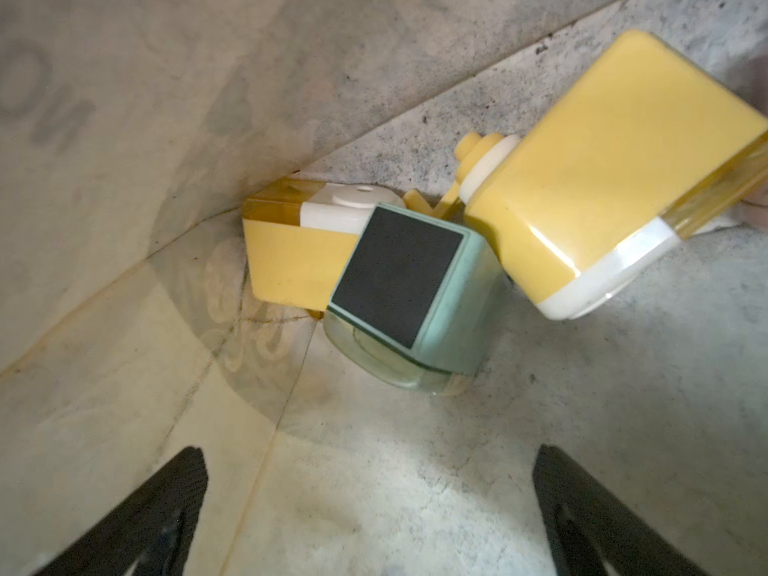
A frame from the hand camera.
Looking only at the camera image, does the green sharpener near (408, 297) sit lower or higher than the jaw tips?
higher
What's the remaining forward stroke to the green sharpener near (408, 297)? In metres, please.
around 0.046 metres
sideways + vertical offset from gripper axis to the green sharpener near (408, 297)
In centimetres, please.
right: 1.3 centimetres, up: 2.4 centimetres
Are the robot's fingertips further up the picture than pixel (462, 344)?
no
